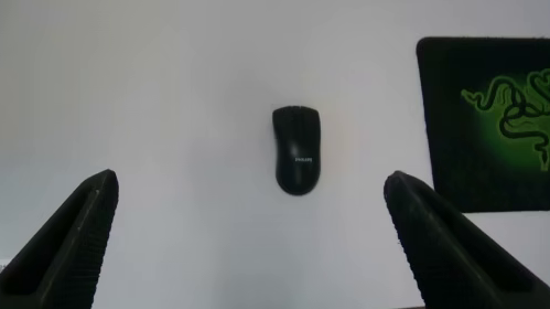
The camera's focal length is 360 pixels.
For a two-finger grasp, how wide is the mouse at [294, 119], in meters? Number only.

0.049

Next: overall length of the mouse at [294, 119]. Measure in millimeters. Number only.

108

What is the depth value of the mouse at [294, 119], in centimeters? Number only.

43.0

